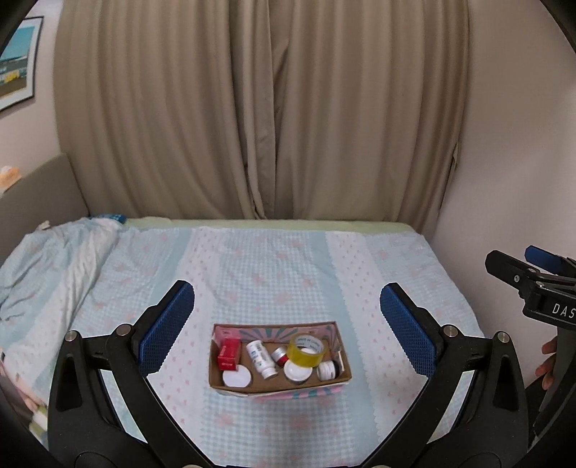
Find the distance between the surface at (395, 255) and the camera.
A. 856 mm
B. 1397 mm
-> A. 856 mm
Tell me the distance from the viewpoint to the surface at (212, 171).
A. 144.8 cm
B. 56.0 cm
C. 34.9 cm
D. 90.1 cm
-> D. 90.1 cm
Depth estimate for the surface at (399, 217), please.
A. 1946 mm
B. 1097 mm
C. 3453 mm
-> B. 1097 mm
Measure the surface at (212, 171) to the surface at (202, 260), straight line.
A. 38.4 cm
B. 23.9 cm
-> A. 38.4 cm
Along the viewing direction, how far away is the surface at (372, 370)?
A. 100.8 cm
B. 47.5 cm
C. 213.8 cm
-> B. 47.5 cm
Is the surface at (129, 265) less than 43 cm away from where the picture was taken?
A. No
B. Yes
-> A. No
